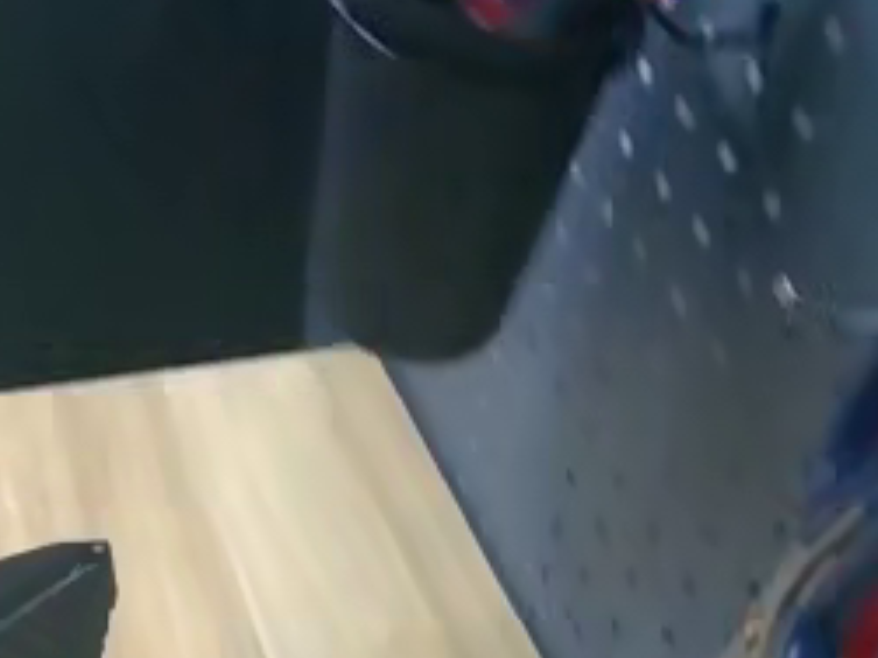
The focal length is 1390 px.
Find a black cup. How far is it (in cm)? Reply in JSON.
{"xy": [456, 225], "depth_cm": 35.6}
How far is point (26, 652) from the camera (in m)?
0.086
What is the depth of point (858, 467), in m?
0.273
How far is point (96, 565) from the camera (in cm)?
10.1
